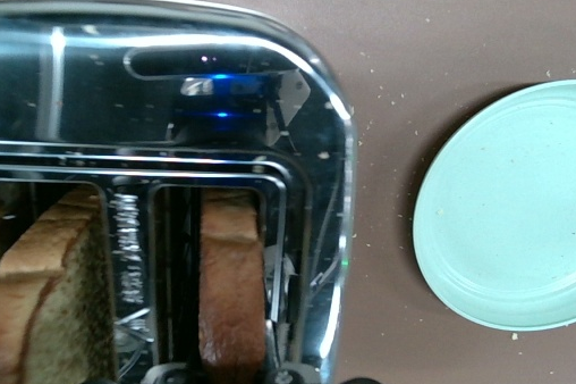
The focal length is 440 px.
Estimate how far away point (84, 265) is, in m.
0.15
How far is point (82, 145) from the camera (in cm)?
13.3
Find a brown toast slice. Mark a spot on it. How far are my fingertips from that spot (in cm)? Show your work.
Where the fingertips would meet: at (238, 344), depth ≈ 16.4 cm
Brown toast slice: at (230, 289), depth ≈ 13.1 cm
Ahead = object depth - fingertip depth = 13.1 - 16.4 = -3.3 cm
Right of the fingertips ≈ 0.0 cm
Down from the fingertips ≈ -2.9 cm
Distance = √(ahead² + right² + down²) = √((-3.3)² + 0.0² + (-2.9)²) = 4.4 cm
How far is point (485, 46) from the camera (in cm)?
30.6
